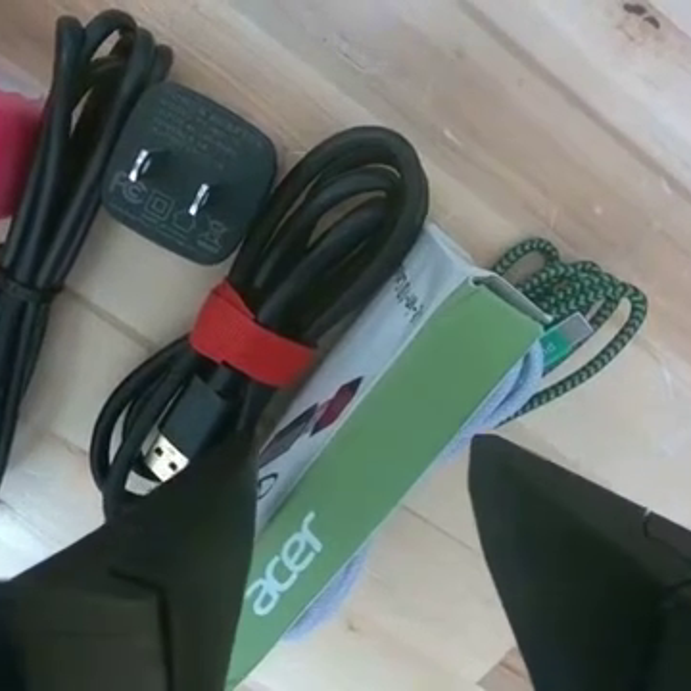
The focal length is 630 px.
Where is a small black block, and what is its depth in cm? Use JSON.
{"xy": [210, 150], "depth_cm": 13.2}
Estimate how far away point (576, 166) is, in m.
0.167
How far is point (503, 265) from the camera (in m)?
0.173
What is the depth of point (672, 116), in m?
0.163
